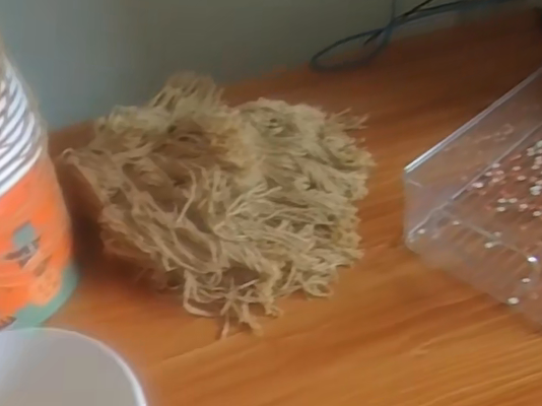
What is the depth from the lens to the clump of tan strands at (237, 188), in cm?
48.7
